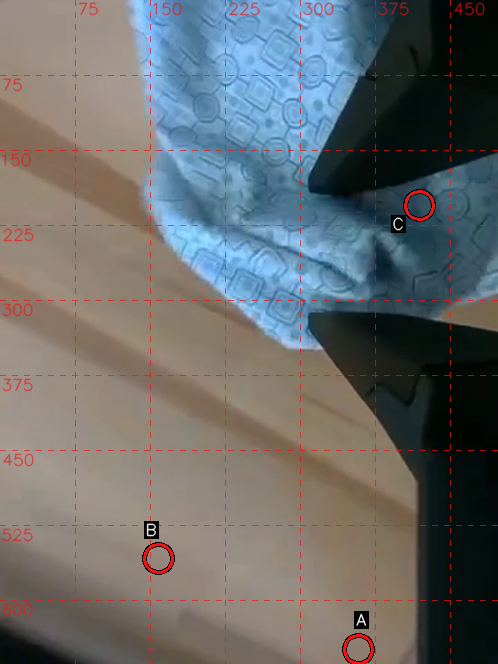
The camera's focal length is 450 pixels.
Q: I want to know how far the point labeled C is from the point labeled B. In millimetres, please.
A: 127 mm
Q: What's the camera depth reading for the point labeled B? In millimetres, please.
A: 144 mm
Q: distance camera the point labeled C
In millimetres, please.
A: 103 mm
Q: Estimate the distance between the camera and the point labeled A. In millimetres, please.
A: 158 mm
